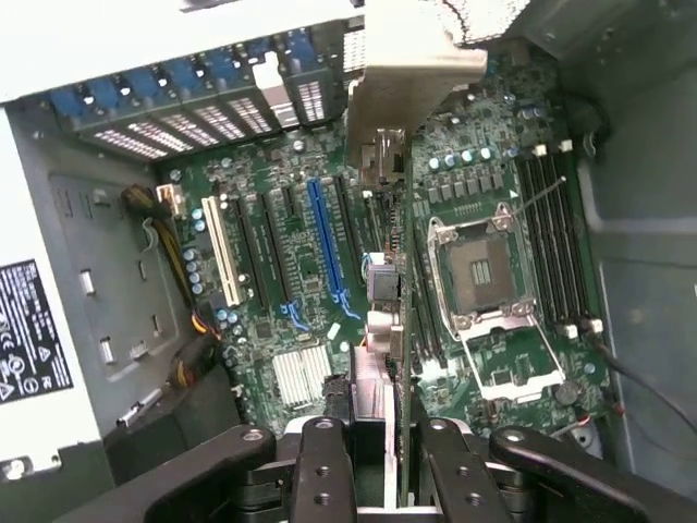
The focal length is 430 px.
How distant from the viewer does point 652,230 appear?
0.275 m

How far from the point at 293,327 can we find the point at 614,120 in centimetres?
27.6

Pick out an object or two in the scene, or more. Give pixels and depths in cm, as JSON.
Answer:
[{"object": "motherboard", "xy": [468, 131], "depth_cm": 33.7}]

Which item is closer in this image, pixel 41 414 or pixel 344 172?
pixel 41 414

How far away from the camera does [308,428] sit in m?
0.108

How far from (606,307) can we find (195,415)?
318mm

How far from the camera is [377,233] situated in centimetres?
34.1

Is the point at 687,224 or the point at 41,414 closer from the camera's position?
the point at 41,414

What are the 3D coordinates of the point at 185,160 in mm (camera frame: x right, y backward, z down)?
(-128, -338, -84)

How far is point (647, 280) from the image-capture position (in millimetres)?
290

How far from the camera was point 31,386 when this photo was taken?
20.4 centimetres

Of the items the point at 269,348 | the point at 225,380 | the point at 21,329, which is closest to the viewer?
the point at 21,329

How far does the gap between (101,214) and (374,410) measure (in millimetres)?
216

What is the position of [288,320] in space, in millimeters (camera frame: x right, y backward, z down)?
(-48, -348, 44)

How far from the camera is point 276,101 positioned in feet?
0.862

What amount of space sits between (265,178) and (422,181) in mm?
124

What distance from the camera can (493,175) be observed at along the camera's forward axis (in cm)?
33.4

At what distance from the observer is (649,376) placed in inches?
12.14
